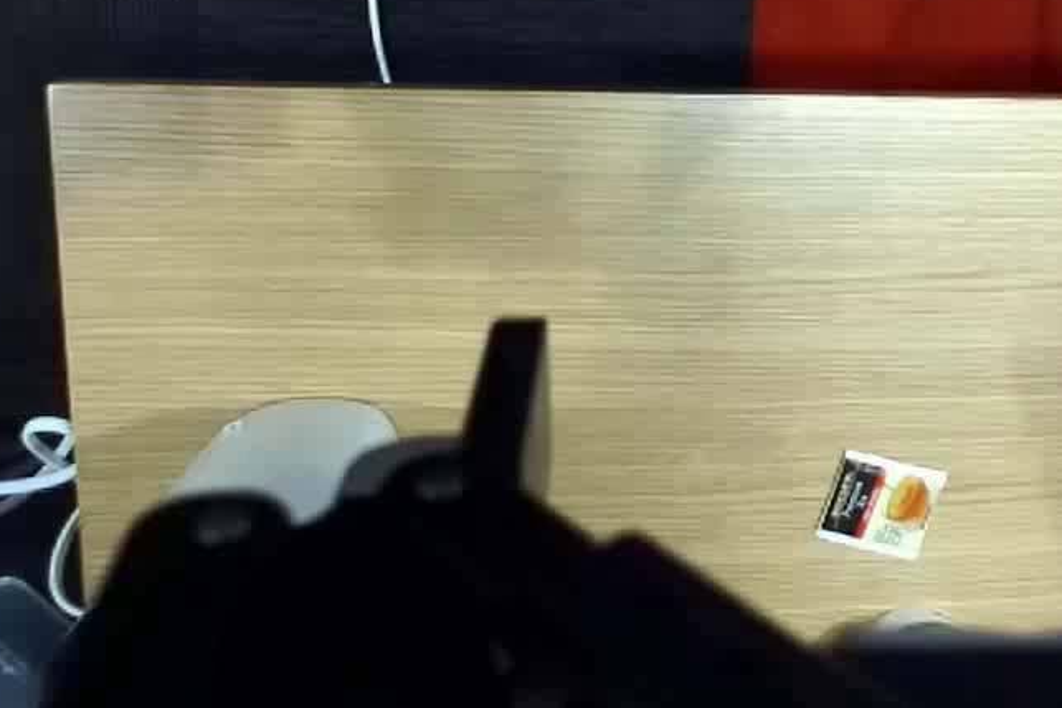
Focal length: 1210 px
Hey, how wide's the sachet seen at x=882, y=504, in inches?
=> 2.5 in
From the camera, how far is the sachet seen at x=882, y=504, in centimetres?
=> 71.5 cm
